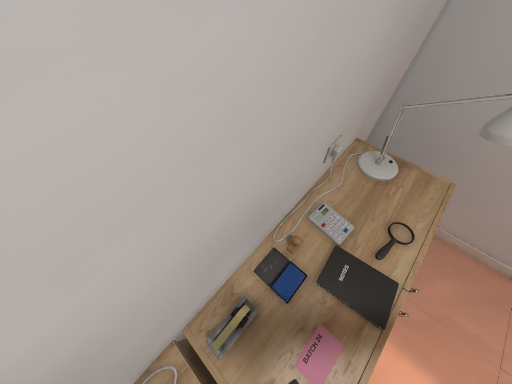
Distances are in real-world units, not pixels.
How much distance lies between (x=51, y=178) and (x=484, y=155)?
1594 millimetres

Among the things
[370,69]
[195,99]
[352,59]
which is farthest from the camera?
[370,69]

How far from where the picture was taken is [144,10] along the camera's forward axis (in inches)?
4.59

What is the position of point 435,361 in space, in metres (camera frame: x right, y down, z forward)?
(1.036, 0.978, 1.083)

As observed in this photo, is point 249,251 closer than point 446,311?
Yes

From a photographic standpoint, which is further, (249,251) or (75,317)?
(249,251)

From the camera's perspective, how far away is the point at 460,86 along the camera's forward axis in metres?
0.883

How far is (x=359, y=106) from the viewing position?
0.659m

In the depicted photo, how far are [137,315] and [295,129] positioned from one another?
17.37 inches

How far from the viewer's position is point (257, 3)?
16.9 centimetres

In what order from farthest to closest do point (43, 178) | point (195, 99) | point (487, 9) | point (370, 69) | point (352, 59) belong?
point (487, 9) > point (370, 69) > point (352, 59) > point (195, 99) > point (43, 178)

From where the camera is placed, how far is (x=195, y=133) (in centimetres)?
19.8

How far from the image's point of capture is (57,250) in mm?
159

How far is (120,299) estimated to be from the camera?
0.261 metres

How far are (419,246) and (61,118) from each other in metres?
0.917

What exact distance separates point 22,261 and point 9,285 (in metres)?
0.024

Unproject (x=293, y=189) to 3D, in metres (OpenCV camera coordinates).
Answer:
(0.124, -0.008, 0.622)

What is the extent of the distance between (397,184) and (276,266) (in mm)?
631

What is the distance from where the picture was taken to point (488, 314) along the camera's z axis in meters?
1.191

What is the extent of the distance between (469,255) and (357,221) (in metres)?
1.392

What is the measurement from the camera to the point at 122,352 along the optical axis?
356 millimetres

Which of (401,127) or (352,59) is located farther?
(401,127)

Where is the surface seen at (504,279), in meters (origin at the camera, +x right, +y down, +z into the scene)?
(1.712, 0.603, 1.293)
